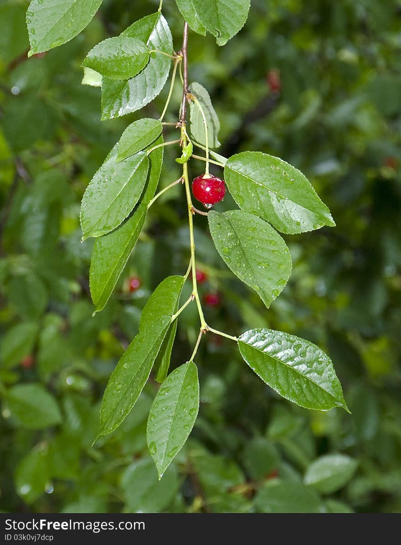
Operator: What distance is the cherry stem seen at (x=206, y=130) from the camera at? (in cm) Number only.
Robot: 41.4
Operator: What distance is the leaf with raindrops seen at (x=120, y=239) from the camera at? (in cm) Number only.
Robot: 41.0
Operator: What distance is pixel (x=281, y=364) from the camera at? (in cm) Number only.
Robot: 41.7
